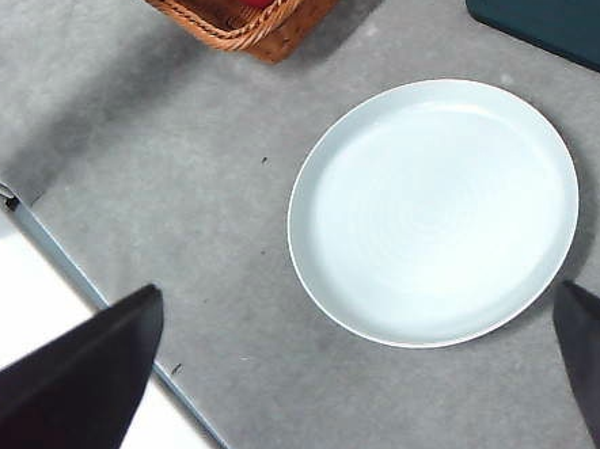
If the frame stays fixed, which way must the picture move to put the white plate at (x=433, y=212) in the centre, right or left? left
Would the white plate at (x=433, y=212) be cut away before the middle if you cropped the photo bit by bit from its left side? no
